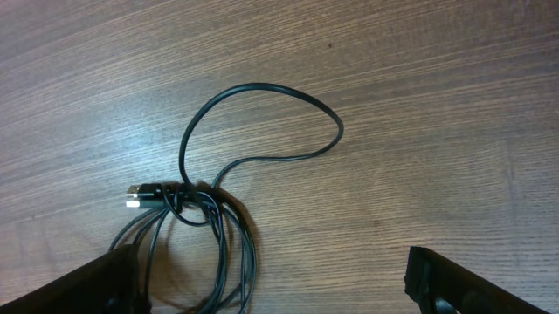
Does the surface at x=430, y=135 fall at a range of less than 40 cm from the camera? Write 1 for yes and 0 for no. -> 1
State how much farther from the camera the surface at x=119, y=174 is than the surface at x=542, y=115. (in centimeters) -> 8.5 cm
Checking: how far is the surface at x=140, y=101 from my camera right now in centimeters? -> 27.6 cm
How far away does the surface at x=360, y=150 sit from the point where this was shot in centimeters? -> 22.9 cm
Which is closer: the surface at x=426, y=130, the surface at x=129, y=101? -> the surface at x=426, y=130
